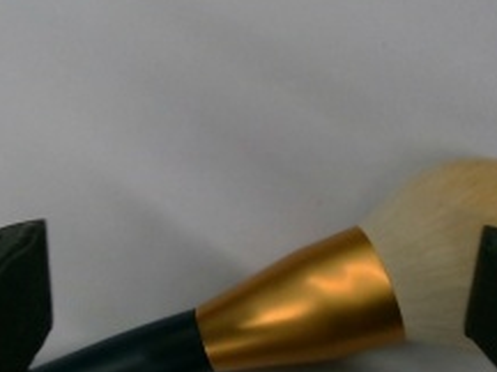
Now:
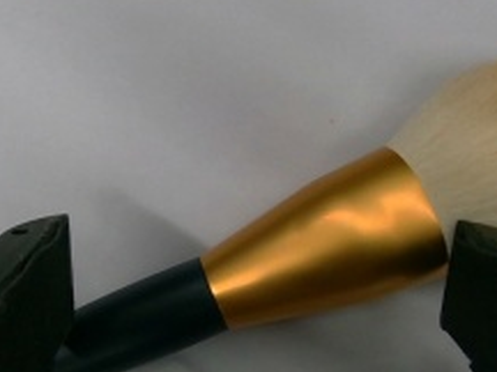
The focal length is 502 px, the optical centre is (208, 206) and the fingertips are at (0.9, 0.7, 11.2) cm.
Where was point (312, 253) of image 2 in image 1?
[288, 310]
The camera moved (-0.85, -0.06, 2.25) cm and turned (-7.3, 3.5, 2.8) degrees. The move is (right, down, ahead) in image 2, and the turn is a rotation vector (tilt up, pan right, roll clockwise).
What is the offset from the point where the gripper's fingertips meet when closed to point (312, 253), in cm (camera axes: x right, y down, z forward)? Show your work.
In image 1: (288, 310)
Lens distortion: small
With the camera's turn undone = (288, 310) rotated by (7.3, -3.5, -2.8) degrees = (259, 241)
Disparity in x = 259 - 312 = -53 px
Pixels from centre = 259 - 208 = 51 px
Depth = (focal length * move right - pixels from centre * move ahead) / disparity = (502 * (-0.85) - 51 * 2.25) / (-53) = (-426.7 - 114.75) / (-53) = -541.45 / (-53) = 10.2 cm
Right of the camera = (x - centre x) * depth / focal length = (312 - 208) * 10.2 / 502 = 2.1 cm
Down from the camera = (y - centre y) * depth / focal length = (253 - 206) * 10.2 / 502 = 1.0 cm
From the fingertips = (right, down, depth) - fingertips = (2.1, 1.0, 10.2) - (0.9, 0.7, 11.2) = (1.2, 0.3, -1.0) cm
Would closing now pinch that exact spot? yes
